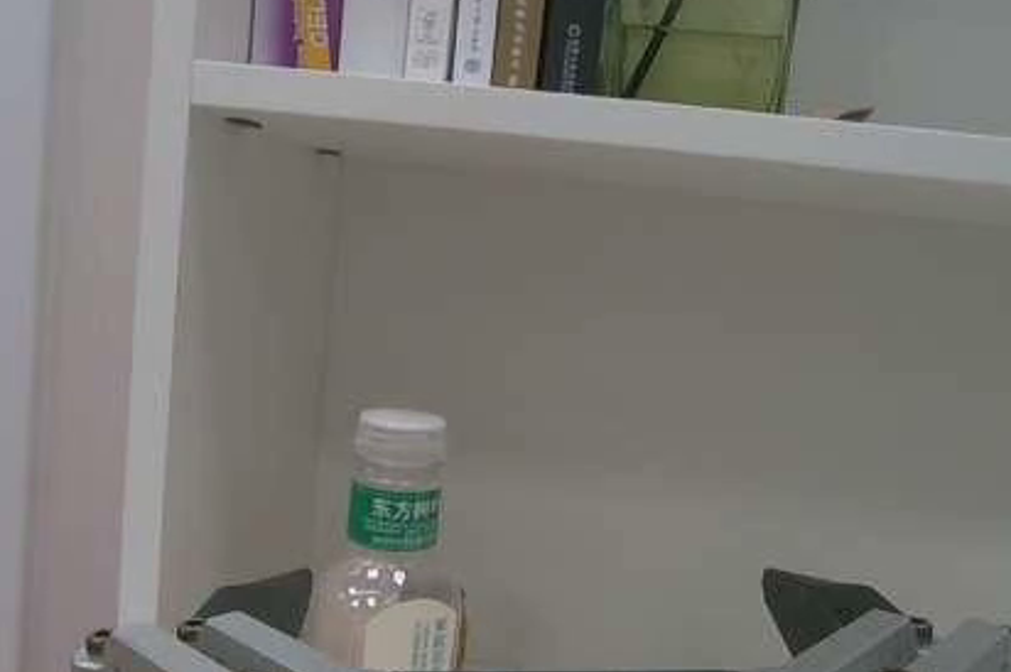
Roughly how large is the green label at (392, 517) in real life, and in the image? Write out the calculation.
True size ≈ 4.0 cm
Edge pixels: (348, 514), (439, 522)
Size in pixels = √((439 - 348)² + (522 - 514)²) = 91 px
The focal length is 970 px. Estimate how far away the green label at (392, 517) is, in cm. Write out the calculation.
Depth = focal length · true size / size in pixels = 970 · 4.0 / 91 = 42.6 cm
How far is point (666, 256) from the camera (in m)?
0.608
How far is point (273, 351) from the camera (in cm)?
53.5
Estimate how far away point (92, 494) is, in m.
0.685
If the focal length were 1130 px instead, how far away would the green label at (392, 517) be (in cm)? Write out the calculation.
Depth = focal length · true size / size in pixels = 1130 · 4.0 / 91 = 49.7 cm
